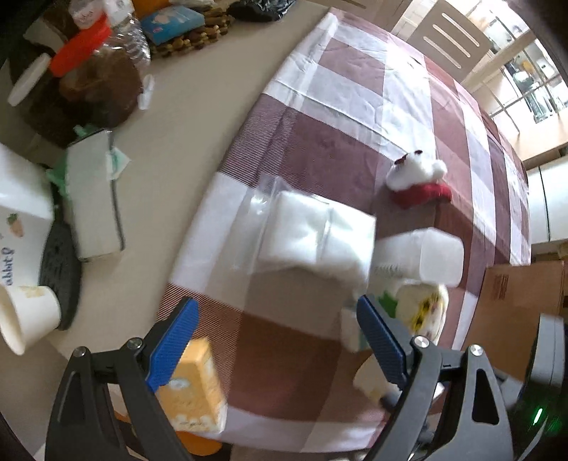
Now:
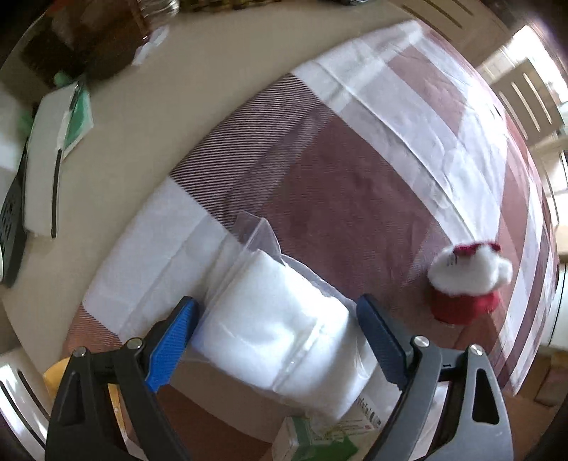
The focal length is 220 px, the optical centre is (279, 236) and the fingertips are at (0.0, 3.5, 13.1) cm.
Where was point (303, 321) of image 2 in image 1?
[319, 219]
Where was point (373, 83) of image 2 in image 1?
[314, 81]
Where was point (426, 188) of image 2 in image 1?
[368, 137]
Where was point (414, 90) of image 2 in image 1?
[341, 75]
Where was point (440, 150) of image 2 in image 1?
[371, 110]
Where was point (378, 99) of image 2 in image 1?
[320, 91]
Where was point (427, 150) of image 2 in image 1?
[361, 113]
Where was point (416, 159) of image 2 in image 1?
[355, 121]
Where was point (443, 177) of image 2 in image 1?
[378, 126]
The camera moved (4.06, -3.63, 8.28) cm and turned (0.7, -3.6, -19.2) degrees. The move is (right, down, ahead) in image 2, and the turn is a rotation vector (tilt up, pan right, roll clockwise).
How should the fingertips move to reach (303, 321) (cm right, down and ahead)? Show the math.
Match in image 1: (319, 219)
Lens distortion: too large to triangulate
Depth by eye: about 9.4 cm
Right of the camera: about 1.1 cm
Down from the camera: about 3.9 cm
Offset = (right, down, depth) - fingertips = (1.1, 3.9, 9.4) - (0.0, 3.5, 13.1) = (1.1, 0.4, -3.7) cm
Between the fingers? maybe
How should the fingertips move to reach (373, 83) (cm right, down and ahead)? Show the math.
Match in image 1: (314, 81)
Lens distortion: too large to triangulate
Depth by eye: about 13.9 cm
Right of the camera: about 7.9 cm
Down from the camera: about -12.9 cm
Offset = (right, down, depth) - fingertips = (7.9, -12.9, 13.9) - (0.0, 3.5, 13.1) = (7.9, -16.4, 0.8) cm
Between the fingers? no
